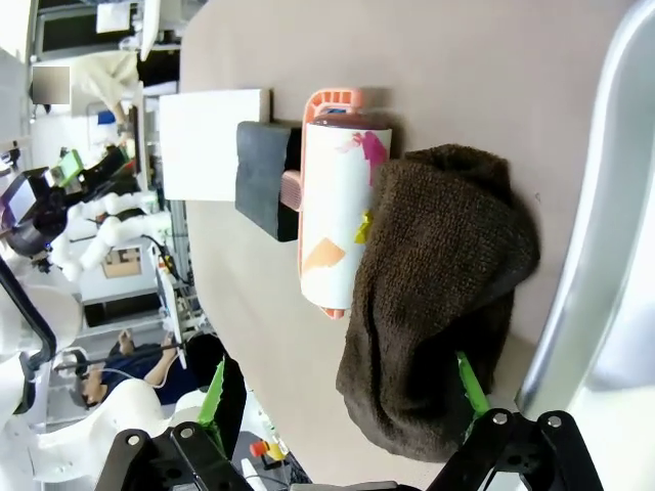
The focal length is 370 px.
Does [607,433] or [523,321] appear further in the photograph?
[523,321]

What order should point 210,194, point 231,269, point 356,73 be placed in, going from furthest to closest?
point 231,269 > point 210,194 > point 356,73

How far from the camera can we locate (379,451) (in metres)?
0.264

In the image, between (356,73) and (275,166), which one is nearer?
(356,73)

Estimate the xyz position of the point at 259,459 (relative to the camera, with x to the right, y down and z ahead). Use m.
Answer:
(-0.194, 0.592, 0.941)

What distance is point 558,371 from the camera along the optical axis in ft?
0.363

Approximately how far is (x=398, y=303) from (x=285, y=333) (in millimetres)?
271

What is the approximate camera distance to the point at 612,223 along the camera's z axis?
9.0cm

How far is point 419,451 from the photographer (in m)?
0.155

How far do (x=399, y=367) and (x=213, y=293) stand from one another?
22.94 inches

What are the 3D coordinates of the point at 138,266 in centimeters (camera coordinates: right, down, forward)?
(-156.7, 12.2, 283.8)

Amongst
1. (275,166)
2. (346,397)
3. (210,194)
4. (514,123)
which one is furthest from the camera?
(210,194)

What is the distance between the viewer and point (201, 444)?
0.085 m

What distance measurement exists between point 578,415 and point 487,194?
0.321 ft

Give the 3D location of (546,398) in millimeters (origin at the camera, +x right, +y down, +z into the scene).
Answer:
(81, 55, 116)

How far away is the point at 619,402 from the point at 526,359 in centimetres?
5.0

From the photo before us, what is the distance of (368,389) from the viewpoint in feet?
0.510

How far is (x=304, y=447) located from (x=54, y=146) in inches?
226.79

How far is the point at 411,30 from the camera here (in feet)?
0.548

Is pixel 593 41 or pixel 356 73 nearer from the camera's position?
pixel 593 41

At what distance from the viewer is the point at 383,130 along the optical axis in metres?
0.178

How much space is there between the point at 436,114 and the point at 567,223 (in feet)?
0.270

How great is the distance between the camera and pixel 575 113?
109 millimetres
